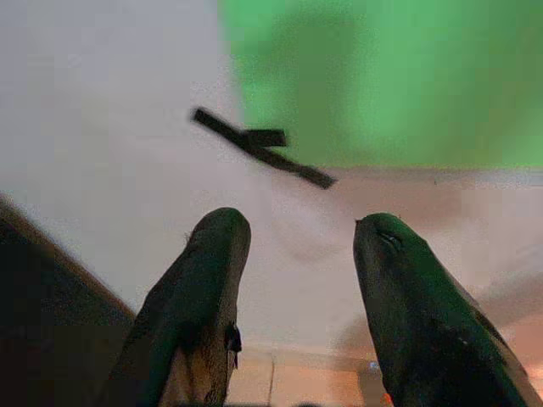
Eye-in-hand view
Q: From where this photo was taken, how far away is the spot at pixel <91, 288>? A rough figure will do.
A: 506 mm
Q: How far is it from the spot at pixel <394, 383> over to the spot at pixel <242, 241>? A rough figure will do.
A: 49 mm
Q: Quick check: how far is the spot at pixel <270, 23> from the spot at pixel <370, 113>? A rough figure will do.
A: 84 mm
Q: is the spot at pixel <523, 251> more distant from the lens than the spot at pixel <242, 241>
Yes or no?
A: yes
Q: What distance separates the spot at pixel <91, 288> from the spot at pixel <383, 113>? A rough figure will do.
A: 479 mm
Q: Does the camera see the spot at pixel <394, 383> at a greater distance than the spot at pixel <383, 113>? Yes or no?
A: no
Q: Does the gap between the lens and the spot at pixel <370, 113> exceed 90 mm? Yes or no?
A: yes
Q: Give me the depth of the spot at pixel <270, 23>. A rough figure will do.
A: 186 mm
